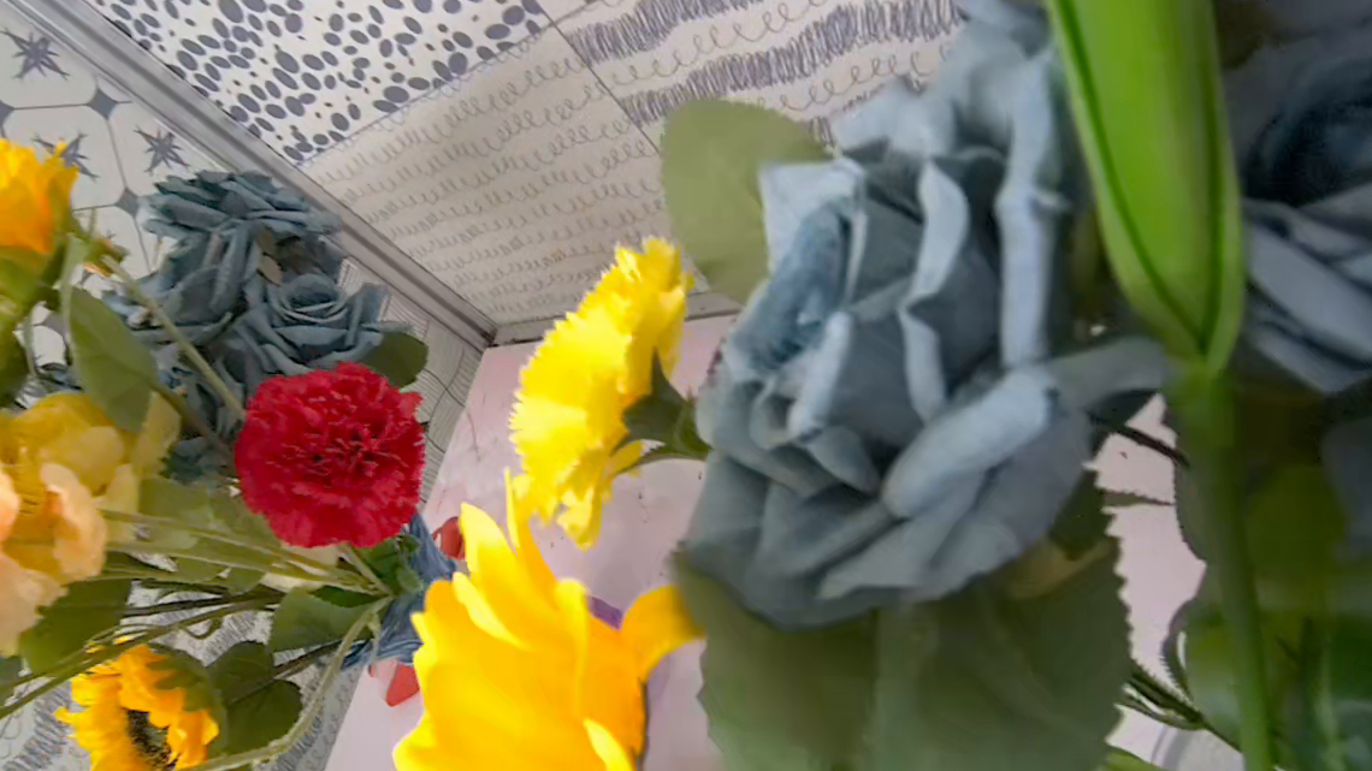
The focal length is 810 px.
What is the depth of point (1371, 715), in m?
0.148
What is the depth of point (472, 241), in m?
0.796
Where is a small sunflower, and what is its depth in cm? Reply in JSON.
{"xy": [130, 719], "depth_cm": 36.6}
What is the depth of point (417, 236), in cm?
82.9
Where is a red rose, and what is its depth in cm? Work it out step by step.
Location: (331, 439)
Edge pixels: (234, 455), (424, 455)
Apparent span = 424 - 234 = 190 px
Real span ≈ 7.1 cm
Distance from the camera = focal length · real span / apparent span = 810 · 7.1 / 190 = 30.3 cm
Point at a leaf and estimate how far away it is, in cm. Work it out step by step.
Location: (114, 368)
Edge pixels: (64, 316), (150, 402)
Apparent span = √((150 - 64)² + (402 - 316)²) = 122 px
Real span ≈ 4.8 cm
Distance from the camera = focal length · real span / apparent span = 810 · 4.8 / 122 = 31.9 cm
